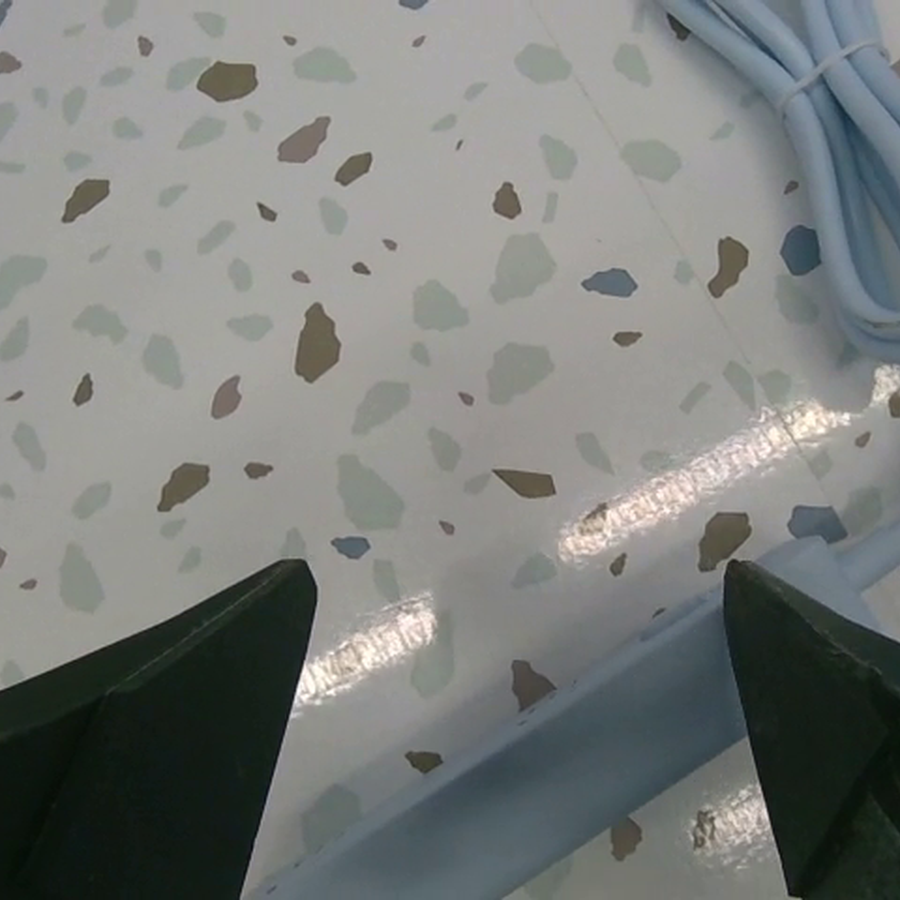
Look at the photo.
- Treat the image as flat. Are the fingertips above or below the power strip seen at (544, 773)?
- Above
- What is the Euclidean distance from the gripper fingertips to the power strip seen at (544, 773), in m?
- About 0.046 m
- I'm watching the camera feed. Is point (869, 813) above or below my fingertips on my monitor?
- Below
